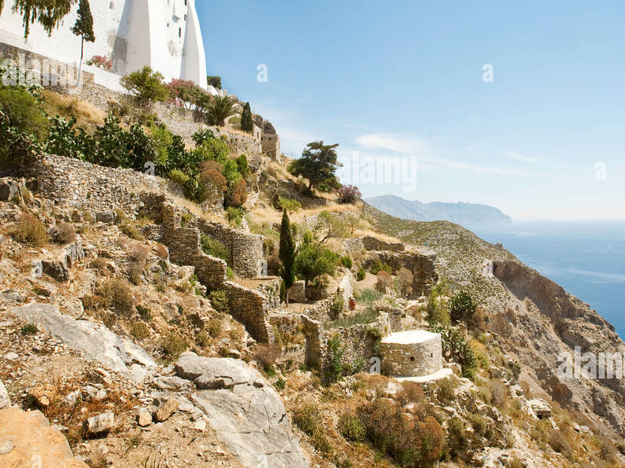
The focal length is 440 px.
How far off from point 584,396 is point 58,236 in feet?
85.8

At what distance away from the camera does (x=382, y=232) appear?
2992 centimetres

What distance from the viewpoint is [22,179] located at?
39.7 ft

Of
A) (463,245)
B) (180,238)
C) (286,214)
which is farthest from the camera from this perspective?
(463,245)

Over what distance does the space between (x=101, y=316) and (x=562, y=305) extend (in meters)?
32.7

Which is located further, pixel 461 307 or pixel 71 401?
pixel 461 307

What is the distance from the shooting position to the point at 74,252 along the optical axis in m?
10.7

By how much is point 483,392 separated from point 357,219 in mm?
15543

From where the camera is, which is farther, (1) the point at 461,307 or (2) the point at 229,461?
(1) the point at 461,307

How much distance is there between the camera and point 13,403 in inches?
230

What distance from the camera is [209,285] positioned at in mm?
12810

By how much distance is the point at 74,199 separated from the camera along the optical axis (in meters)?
12.6

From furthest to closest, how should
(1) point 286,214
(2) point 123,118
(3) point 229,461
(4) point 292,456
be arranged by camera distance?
(2) point 123,118 > (1) point 286,214 > (4) point 292,456 > (3) point 229,461

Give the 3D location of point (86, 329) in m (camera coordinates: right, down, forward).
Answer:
(-3.73, 1.58, 8.19)

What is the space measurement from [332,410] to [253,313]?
3211 millimetres

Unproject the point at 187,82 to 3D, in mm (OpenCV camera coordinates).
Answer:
(-9037, -11405, 33769)

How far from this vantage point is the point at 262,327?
39.2 feet

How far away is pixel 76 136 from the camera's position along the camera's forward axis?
49.5ft

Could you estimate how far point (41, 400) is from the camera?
5.88 metres

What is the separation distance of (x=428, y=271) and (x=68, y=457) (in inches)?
811

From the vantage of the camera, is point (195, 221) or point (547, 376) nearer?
point (195, 221)

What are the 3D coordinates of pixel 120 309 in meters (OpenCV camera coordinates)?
(-3.89, 1.55, 9.96)

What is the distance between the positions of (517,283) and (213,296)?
91.5 feet
